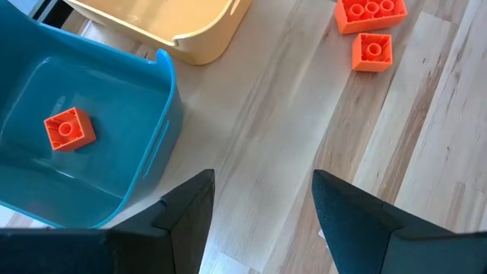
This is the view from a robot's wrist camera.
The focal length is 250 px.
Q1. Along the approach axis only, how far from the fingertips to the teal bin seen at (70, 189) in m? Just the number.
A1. 0.109

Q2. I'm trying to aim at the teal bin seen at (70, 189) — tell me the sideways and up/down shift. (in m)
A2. left by 0.180, down by 0.071

